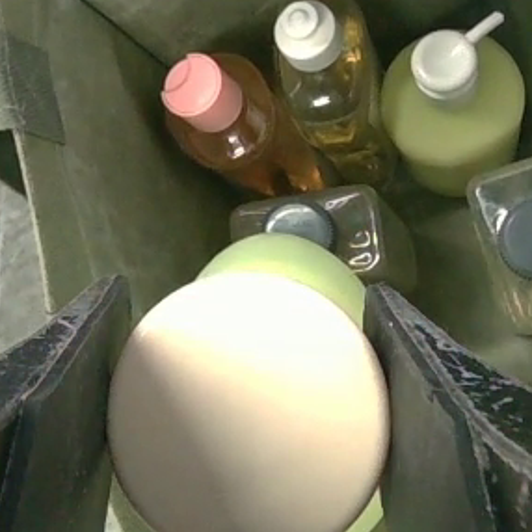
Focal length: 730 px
Input: What's the distance between the bottle located at x=454, y=84 and the pink cap located at x=203, y=93?
Output: Roughly 0.117m
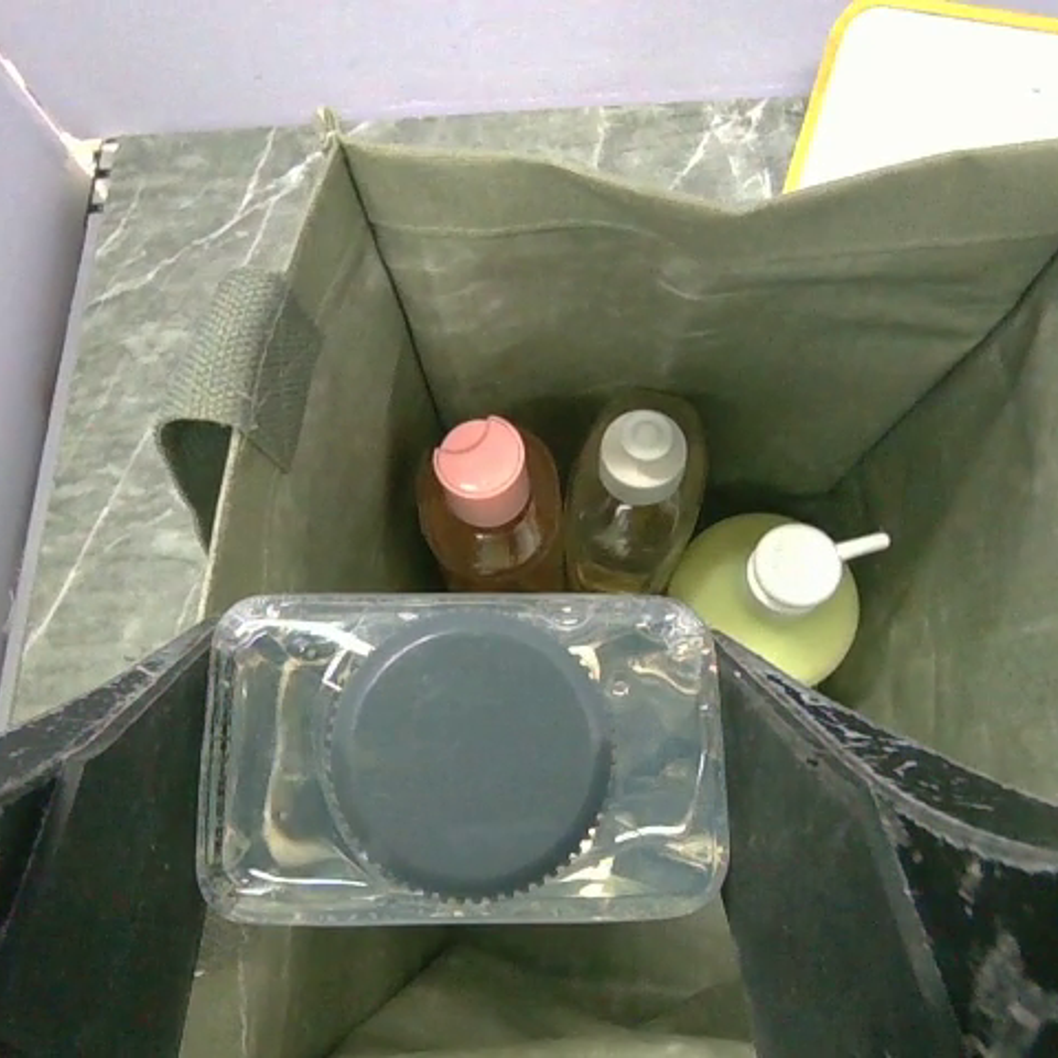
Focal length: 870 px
Input: What's the distance between the bag located at x=926, y=351 and the black cap located at x=470, y=739?
Output: Roughly 0.242m
